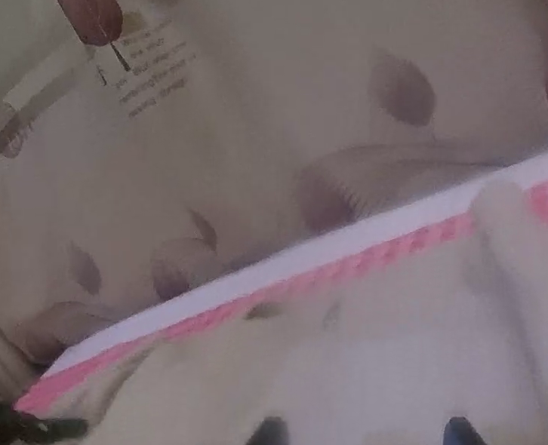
**Which has more distance from the camera: the surface at (35,299) or the surface at (207,182)? Format: JSON**
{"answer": "surface at (35,299)"}

**Which has more distance from the camera: the surface at (389,57) or the surface at (118,154)? Format: JSON**
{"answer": "surface at (118,154)"}

**Which has more distance from the camera: the surface at (149,258) or the surface at (223,53)? Format: JSON**
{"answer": "surface at (149,258)"}

**From this vantage point, how far off is the surface at (259,16), in centimetres? Format: JSON**
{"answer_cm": 53.1}

